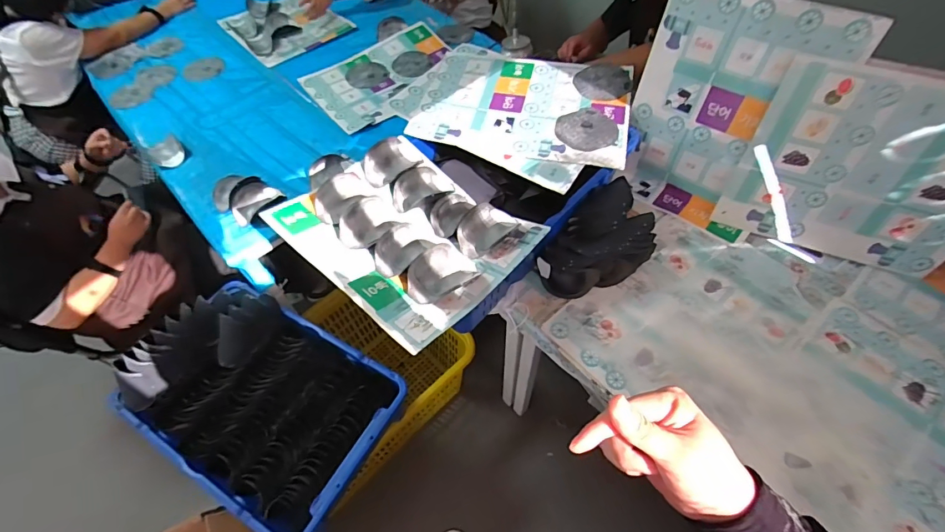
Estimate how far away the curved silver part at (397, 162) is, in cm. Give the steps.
Edge pixels: (366, 178), (415, 146)
Actual size ≈ 13.9 cm
Size in pixels = √((415 - 366)² + (178 - 146)²) = 59 px
Focal length ≈ 430 px
Depth = focal length × actual size / size in pixels = 430 × 13.9 / 59 = 101.3 cm
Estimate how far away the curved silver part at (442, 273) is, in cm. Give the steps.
Edge pixels: (409, 296), (470, 260)
Actual size ≈ 13.4 cm
Size in pixels = √((470 - 409)² + (296 - 260)²) = 71 px
Depth = focal length × actual size / size in pixels = 430 × 13.4 / 71 = 81.2 cm
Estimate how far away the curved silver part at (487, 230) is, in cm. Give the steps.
Edge pixels: (460, 251), (505, 212)
Actual size ≈ 12.3 cm
Size in pixels = √((505 - 460)² + (251 - 212)²) = 60 px
Depth = focal length × actual size / size in pixels = 430 × 12.3 / 60 = 88.2 cm
